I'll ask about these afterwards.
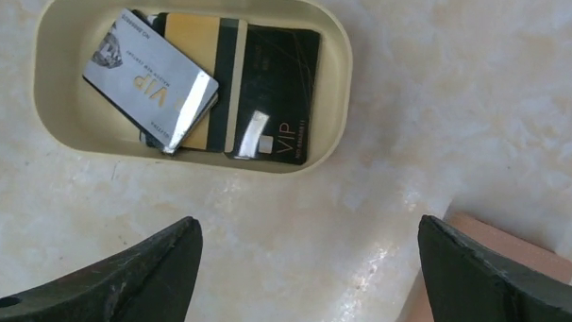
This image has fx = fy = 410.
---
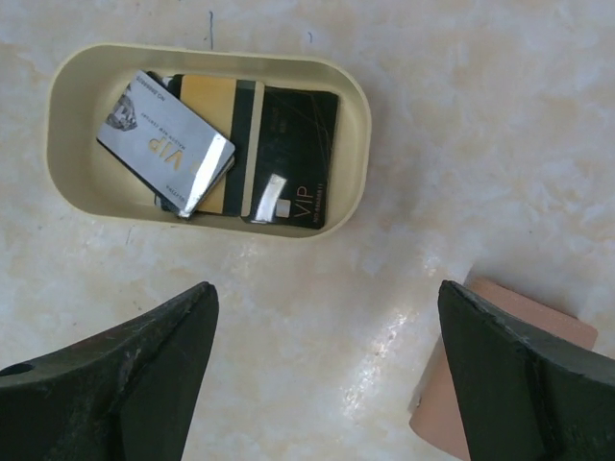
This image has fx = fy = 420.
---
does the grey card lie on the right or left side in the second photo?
left
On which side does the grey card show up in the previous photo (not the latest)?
left
